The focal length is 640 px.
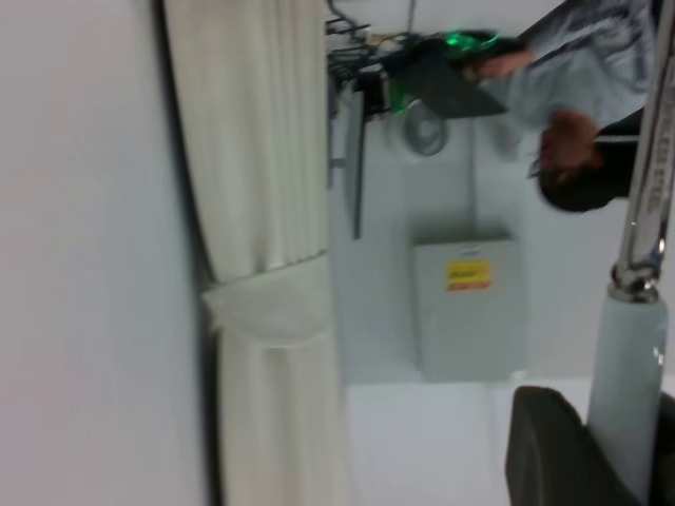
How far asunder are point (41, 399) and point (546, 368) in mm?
3858

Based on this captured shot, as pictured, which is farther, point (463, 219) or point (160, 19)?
point (463, 219)

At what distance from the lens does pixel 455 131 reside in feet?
11.89

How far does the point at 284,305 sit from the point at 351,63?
4.501 feet

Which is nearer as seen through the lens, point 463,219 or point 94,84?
point 94,84

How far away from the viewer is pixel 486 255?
3.79m

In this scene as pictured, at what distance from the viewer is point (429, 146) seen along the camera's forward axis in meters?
3.58

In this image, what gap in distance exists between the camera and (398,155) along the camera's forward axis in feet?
11.94

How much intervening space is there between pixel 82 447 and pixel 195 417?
290 mm

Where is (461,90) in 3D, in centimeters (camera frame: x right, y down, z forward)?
(38.1, -50.0, 190.3)

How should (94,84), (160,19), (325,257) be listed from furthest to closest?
(325,257) > (160,19) > (94,84)

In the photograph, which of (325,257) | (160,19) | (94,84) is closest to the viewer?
(94,84)

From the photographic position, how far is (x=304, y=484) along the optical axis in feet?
3.00

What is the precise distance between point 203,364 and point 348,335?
3.14 metres

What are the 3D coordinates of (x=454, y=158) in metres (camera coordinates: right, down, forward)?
(0.693, -0.573, 3.661)

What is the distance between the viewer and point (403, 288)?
3.87 metres

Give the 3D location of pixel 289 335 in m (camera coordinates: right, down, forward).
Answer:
(-0.058, 0.105, 0.873)

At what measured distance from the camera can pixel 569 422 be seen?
0.352 feet

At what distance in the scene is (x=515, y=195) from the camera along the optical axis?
370.2cm

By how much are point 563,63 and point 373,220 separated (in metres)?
1.84

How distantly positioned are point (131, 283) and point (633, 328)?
1.926ft

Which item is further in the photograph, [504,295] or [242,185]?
[504,295]

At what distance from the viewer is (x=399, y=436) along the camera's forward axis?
4120 mm
